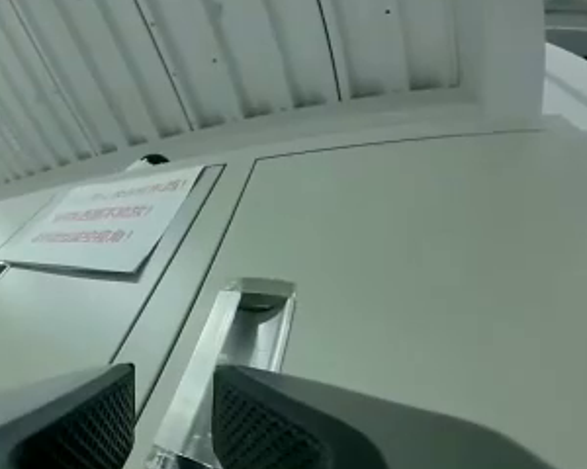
Query: Please tell me the depth of the spot at pixel 269,286 as seen from the camera. Report lengths in centimeters. Roughly is fine.
Result: 16 cm.
Query: What depth does the camera see the spot at pixel 222,143 at in centimeters? Roughly is fine.
Result: 126 cm.
Query: does the spot at pixel 135,458 sit further than 20 cm away from the lens
True or false?
Result: False.
Query: How far does the spot at pixel 249,40 lie from the point of view of this shot in centimeters? Roughly is fine.
Result: 112 cm.
Query: how far away is the spot at pixel 139,126 from the spot at pixel 135,458
Report lengths in centimeters. Roughly is fine.
Result: 167 cm.
